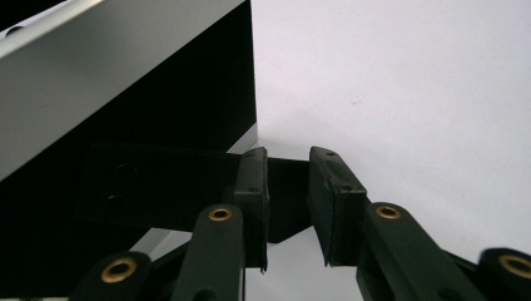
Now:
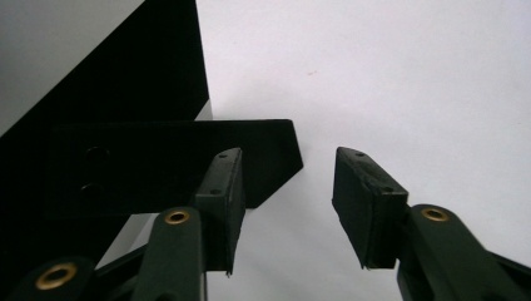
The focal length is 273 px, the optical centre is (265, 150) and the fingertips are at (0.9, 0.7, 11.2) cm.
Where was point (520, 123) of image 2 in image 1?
out of view
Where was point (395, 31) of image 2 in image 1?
[449, 64]
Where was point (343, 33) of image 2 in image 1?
[393, 62]
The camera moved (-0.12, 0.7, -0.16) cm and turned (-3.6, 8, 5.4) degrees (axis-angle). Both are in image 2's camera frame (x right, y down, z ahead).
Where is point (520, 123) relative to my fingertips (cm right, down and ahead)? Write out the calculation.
Match in image 1: out of view, so can't triangulate
Depth by eye ~ 19.7 cm
Right of the camera ~ 18.6 cm
Down from the camera ~ -1.9 cm
From the fingertips = (right, down, depth) - fingertips = (18.6, -1.9, 19.7) - (0.9, 0.7, 11.2) = (17.7, -2.6, 8.5) cm
Is that point where the fingertips would close? no
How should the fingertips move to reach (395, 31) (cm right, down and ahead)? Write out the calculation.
Match in image 1: (449, 64)
Lens distortion: small
Corrected for the turn = (449, 64) rotated by (3.6, -8, -5.4) degrees = (393, 38)
Disparity in y = 38 - 31 = 7 px, too small to triangulate
Depth by eye ~ 26.3 cm
Right of the camera = (x - centre x) * depth / focal length = (395 - 265) * 26.3 / 273 = 12.5 cm
Down from the camera = (y - centre y) * depth / focal length = (31 - 150) * 26.3 / 273 = -11.5 cm
From the fingertips = (right, down, depth) - fingertips = (12.5, -11.5, 26.3) - (0.9, 0.7, 11.2) = (11.6, -12.2, 15.1) cm
Is that point where the fingertips would close? no
